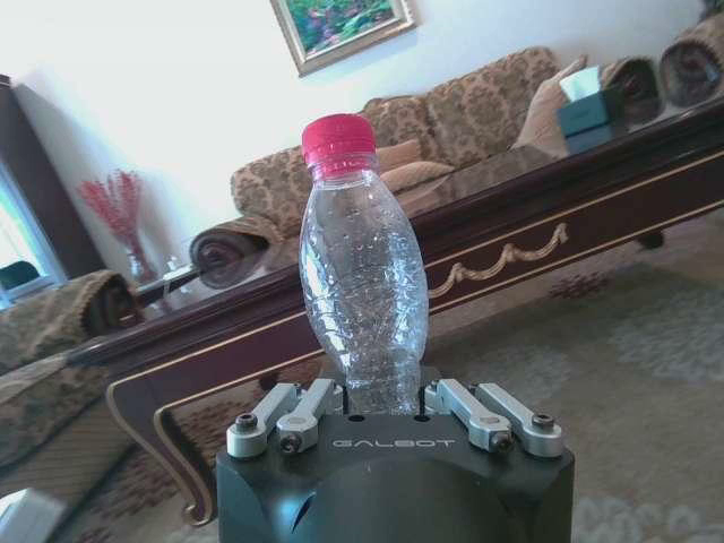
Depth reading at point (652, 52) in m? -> 2.66
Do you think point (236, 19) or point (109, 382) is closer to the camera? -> point (109, 382)
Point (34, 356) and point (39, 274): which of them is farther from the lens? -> point (39, 274)
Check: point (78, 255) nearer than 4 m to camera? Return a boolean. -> true
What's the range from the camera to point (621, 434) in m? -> 0.82
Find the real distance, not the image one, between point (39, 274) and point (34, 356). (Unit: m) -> 1.62
